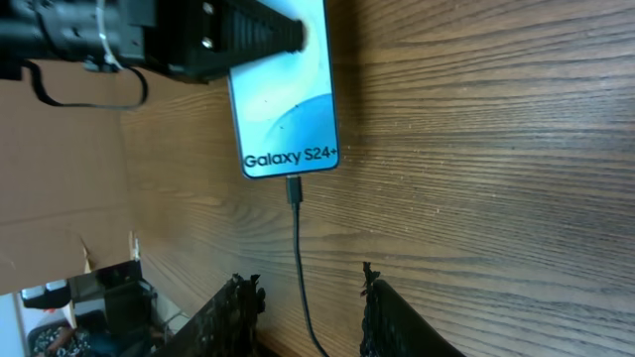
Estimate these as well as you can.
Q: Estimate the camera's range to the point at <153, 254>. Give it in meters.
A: 0.747 m.
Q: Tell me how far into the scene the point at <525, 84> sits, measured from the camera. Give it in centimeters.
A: 20.0 cm.
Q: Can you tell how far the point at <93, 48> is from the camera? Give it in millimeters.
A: 203 mm.
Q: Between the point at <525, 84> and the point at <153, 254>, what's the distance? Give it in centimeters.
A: 78.4 cm.
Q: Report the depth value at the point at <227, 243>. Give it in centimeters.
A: 49.2 cm.
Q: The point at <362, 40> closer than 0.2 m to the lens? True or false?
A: False.
